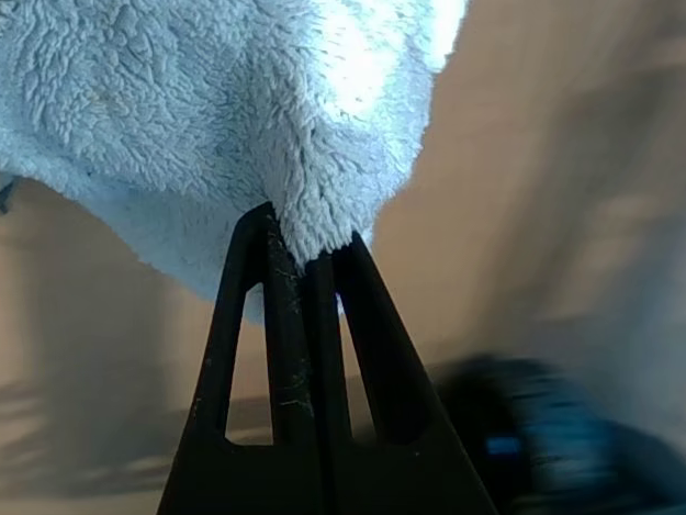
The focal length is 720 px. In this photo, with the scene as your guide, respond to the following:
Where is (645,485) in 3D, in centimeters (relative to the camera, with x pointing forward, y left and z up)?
(53.3, -20.8, -16.0)

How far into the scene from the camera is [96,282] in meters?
0.434

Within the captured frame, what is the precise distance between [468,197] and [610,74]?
0.115 metres

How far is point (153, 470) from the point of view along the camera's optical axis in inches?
22.53

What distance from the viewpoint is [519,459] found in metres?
0.523

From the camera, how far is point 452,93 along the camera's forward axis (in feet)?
1.467

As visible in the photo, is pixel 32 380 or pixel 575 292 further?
pixel 575 292

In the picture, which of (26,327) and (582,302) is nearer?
(26,327)

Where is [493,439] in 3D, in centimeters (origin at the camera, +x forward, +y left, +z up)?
(54.8, -10.8, -13.5)

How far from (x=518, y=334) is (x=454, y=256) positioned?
0.409ft

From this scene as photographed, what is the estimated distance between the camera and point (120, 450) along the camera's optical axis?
54.0 cm

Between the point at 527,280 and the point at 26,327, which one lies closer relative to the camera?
the point at 26,327

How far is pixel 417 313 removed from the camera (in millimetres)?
564

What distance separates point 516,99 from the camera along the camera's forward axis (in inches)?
18.39

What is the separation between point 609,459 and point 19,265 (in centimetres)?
43.2

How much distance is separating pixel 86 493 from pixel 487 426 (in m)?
0.323

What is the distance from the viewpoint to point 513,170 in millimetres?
506

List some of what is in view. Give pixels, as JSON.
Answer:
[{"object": "cloth", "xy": [232, 55]}]
